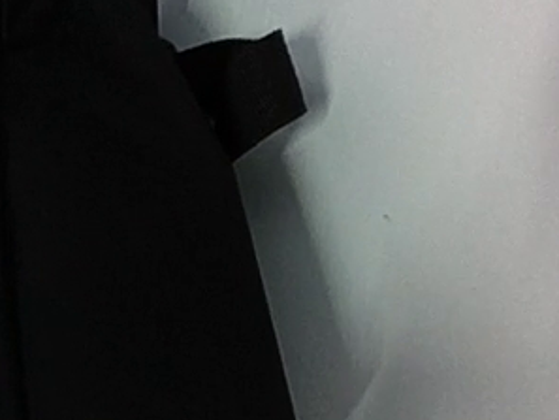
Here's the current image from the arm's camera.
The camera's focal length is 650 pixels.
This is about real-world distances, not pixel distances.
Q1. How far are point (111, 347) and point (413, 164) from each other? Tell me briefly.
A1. roughly 10.0 centimeters

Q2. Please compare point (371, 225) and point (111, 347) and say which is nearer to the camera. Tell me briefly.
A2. Looks like point (111, 347).

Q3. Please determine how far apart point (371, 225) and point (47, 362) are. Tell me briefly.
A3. About 9.9 centimeters.

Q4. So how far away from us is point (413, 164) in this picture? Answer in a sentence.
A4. That's 18.9 centimeters.

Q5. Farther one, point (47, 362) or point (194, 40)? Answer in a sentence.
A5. It would be point (194, 40).

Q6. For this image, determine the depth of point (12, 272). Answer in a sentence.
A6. Point (12, 272) sits about 16.8 centimeters away.

